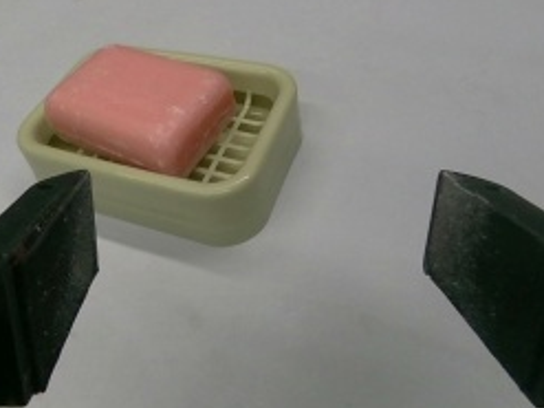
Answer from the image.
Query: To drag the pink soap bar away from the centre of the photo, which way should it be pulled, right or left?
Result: left
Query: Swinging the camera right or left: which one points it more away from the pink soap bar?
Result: right
